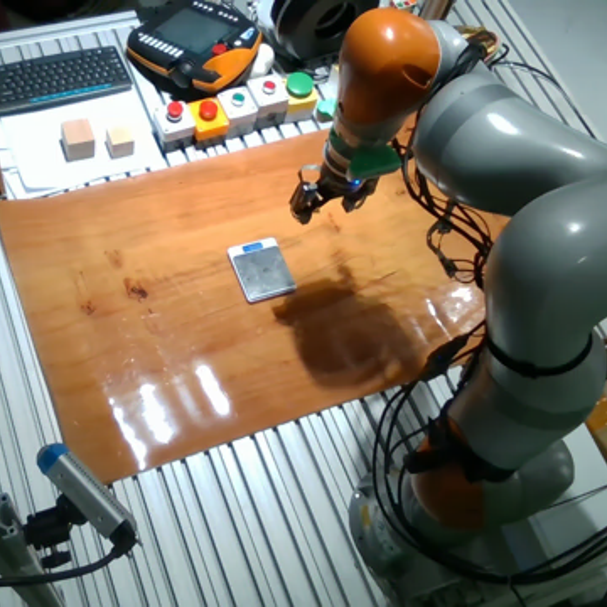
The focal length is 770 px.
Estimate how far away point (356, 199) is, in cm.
131.6
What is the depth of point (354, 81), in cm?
99.9
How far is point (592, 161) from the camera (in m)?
0.785
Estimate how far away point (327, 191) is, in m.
1.251
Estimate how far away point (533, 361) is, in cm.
79.0
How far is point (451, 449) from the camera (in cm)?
93.9
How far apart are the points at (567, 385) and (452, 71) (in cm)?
44.4
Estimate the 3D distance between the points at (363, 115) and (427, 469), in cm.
47.5
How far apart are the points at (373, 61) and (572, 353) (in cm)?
42.9
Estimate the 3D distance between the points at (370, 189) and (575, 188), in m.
0.559
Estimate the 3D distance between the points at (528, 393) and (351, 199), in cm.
57.8
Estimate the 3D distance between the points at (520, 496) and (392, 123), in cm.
51.4
